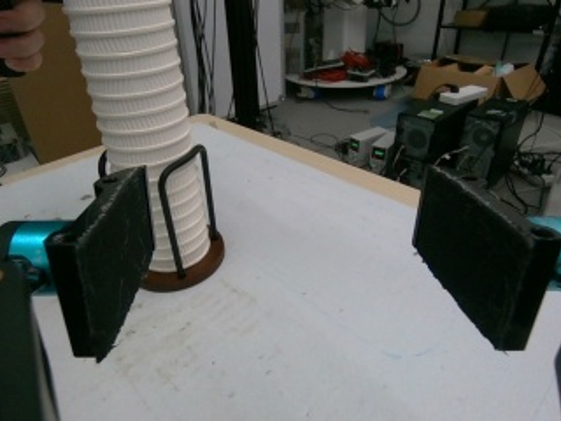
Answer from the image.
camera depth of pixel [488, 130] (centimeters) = 158.3
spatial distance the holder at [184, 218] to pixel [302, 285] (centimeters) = 12.8
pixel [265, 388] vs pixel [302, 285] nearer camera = pixel [265, 388]
